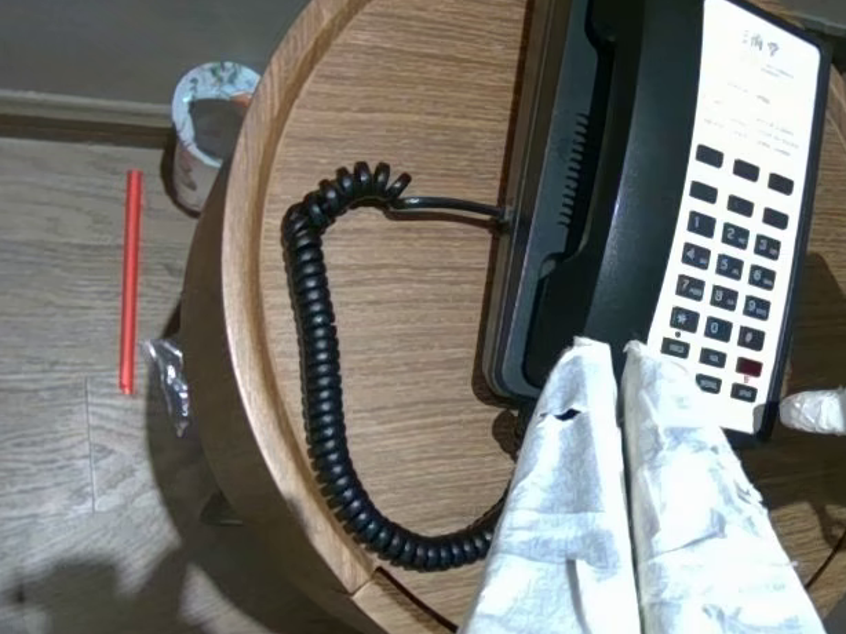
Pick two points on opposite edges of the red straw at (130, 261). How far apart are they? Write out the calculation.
Physical span ~ 23.6 cm
Opposite edges: (125, 394), (134, 170)
Apparent span = sqrt((134 - 125)**2 + (394 - 170)**2) = 224 px
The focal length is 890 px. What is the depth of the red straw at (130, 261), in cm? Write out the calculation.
Depth = focal length * physical span / apparent span = 890 * 23.6 / 224 = 93.8 cm
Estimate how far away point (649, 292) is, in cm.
38.6
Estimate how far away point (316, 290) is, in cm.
37.6
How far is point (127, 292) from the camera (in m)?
0.916
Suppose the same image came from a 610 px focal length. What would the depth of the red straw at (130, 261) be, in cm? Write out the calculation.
Depth = focal length * physical span / apparent span = 610 * 23.6 / 224 = 64.3 cm
